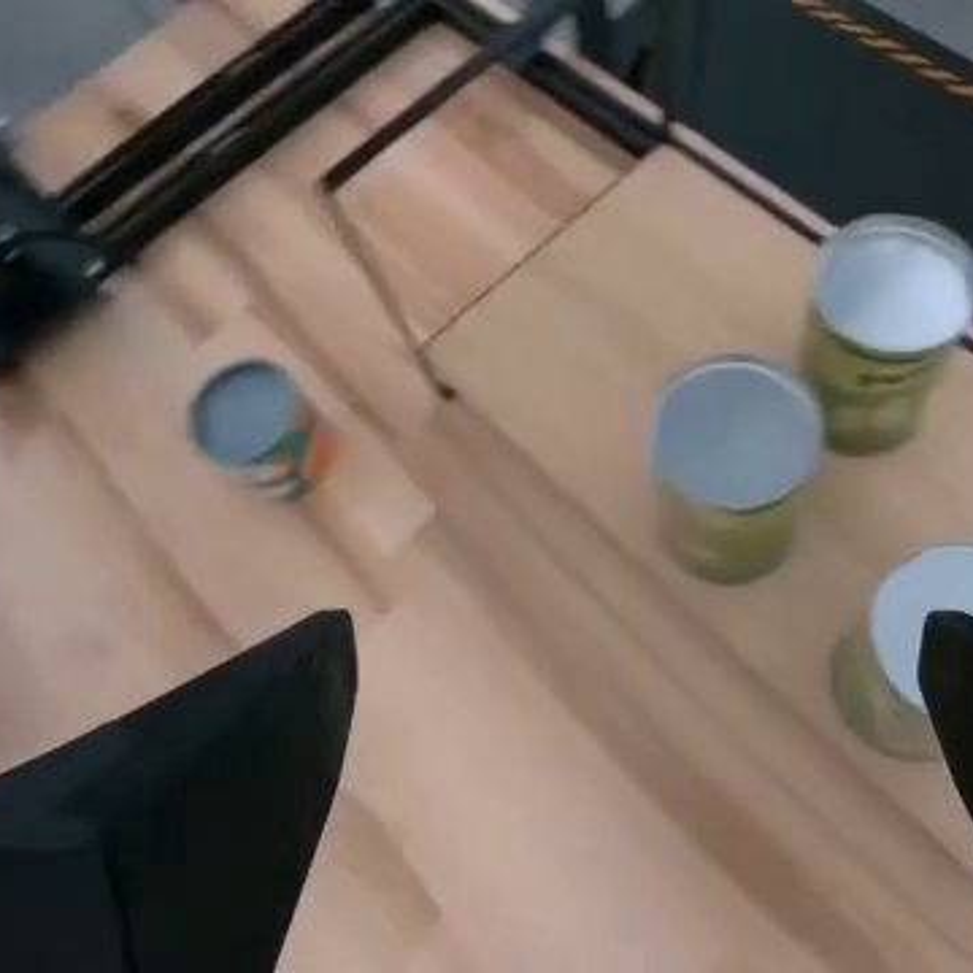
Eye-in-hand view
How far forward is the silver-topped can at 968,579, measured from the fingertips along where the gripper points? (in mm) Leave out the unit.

188

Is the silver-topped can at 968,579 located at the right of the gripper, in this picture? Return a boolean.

True

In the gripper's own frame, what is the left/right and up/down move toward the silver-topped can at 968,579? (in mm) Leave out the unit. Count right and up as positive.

[131, -83]

